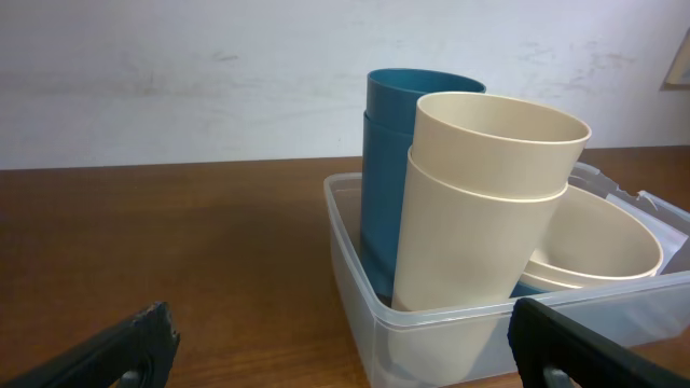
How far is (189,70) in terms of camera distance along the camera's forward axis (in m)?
0.521

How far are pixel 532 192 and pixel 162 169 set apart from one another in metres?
0.555

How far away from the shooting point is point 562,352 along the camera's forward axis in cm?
7.4

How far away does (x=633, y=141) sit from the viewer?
30.32 inches

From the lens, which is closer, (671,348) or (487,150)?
(487,150)

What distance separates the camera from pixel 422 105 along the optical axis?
0.209 m

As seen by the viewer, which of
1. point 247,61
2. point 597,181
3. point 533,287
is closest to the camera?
point 533,287

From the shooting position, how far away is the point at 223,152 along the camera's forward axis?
59.4cm

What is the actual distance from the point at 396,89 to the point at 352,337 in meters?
0.208

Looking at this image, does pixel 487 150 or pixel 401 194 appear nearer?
pixel 487 150

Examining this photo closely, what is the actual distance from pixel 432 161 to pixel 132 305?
301 mm

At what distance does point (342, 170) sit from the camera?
23.47 inches

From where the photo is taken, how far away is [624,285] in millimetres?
237

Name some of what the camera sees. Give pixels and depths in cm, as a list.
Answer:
- white wall (216, 74): 53.2 cm
- container (432, 322): 20.8 cm
- blue cup (384, 162): 27.5 cm
- bowl (598, 233): 34.0 cm
- cream cup (486, 205): 17.9 cm

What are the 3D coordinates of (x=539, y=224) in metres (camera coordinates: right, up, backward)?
(0.105, -0.016, -0.188)

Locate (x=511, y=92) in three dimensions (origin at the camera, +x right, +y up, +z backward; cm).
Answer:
(30.9, 19.2, -65.1)

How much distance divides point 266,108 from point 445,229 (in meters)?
0.449

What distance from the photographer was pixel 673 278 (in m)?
0.249
